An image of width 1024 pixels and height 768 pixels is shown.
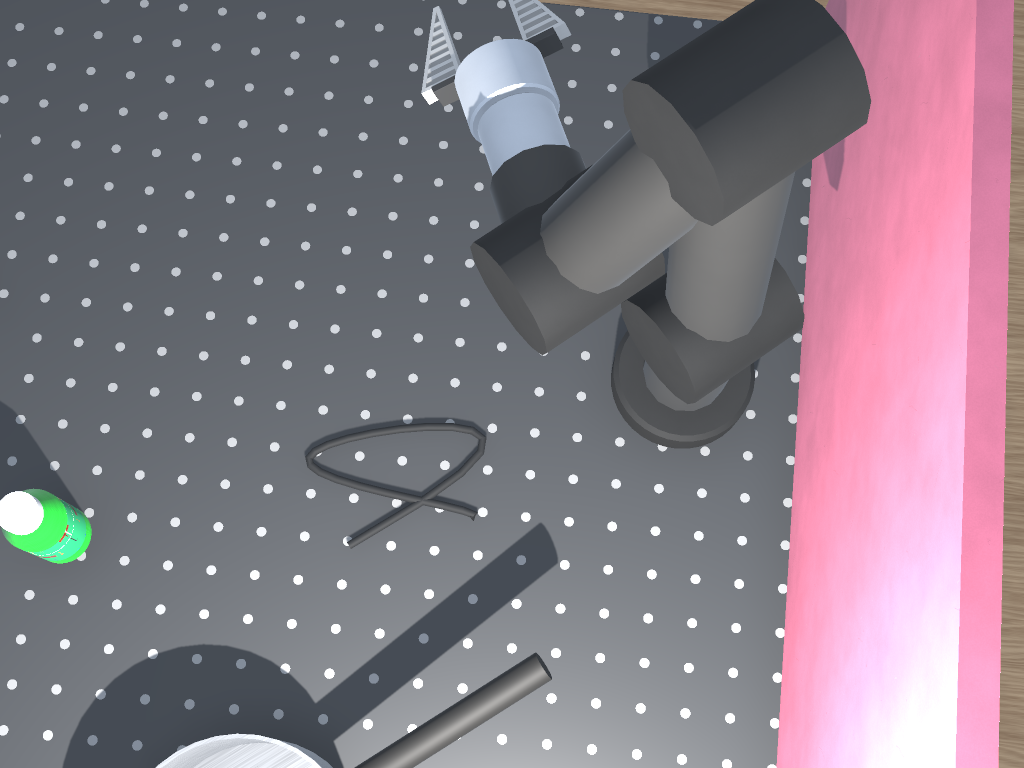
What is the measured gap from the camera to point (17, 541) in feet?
3.399

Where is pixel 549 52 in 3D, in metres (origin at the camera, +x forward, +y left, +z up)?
(0.993, -0.026, 0.233)

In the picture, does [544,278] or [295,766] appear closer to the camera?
[544,278]

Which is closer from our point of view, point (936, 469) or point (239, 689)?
point (936, 469)

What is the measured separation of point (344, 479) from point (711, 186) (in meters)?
0.516

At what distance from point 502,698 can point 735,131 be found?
0.462 metres

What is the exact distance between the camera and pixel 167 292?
1174 mm

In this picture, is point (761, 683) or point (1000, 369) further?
point (761, 683)

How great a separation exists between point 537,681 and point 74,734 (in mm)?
374

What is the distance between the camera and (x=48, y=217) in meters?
1.190

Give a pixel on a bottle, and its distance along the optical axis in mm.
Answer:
[44, 525], 1033 mm

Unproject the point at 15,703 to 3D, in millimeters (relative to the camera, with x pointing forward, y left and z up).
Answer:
(1089, 383, -246)

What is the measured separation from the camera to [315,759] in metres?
1.010

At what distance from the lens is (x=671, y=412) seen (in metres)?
1.116

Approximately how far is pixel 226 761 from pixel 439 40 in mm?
563

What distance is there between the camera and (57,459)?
1.137 metres

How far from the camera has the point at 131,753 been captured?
3.544ft

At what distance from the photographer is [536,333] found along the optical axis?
2.927 ft
